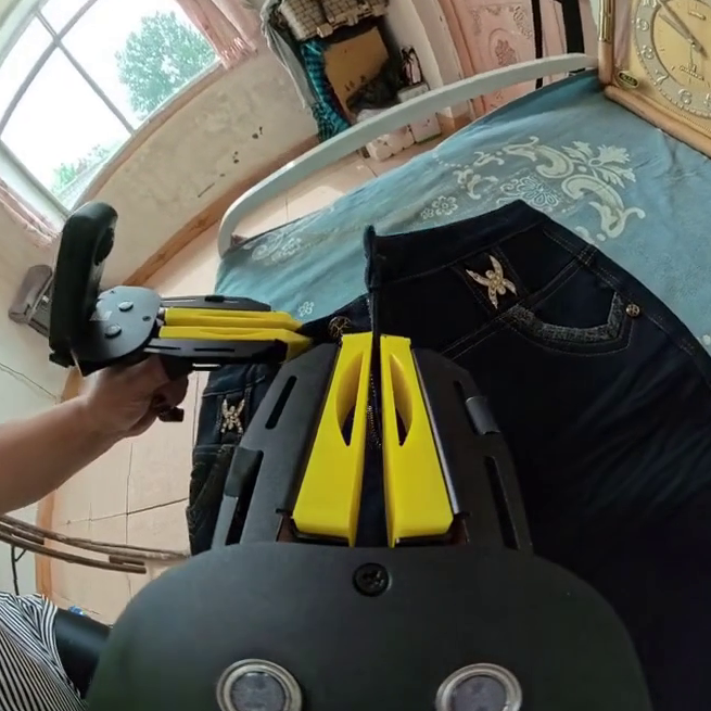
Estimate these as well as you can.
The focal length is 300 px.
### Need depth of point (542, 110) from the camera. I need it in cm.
34.4

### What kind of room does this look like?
a bedroom

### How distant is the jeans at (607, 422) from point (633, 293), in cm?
11.5

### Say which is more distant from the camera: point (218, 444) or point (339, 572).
point (218, 444)

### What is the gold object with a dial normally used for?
telling the time

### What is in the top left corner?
a window

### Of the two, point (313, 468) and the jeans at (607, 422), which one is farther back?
jeans at (607, 422)

